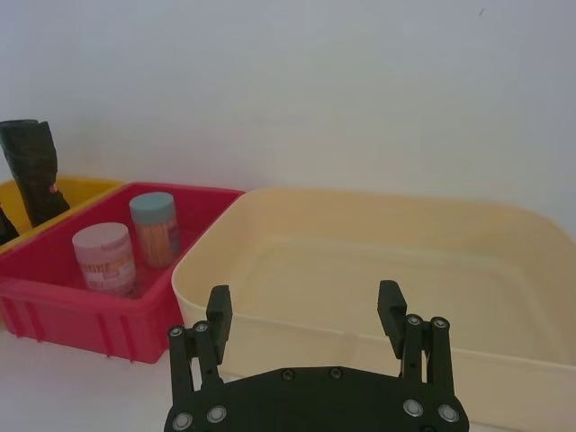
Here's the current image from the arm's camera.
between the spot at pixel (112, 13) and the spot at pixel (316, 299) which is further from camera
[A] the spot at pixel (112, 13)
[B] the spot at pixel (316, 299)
[A]
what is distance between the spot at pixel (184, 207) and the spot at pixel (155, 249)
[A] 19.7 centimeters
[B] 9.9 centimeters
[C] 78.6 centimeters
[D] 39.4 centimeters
[B]
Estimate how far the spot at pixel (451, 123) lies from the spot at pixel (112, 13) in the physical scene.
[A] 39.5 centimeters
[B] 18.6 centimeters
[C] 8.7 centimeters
[A]
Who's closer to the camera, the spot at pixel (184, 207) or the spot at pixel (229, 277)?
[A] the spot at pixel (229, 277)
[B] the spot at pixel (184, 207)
[A]
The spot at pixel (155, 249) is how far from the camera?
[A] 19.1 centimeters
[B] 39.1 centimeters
[B]
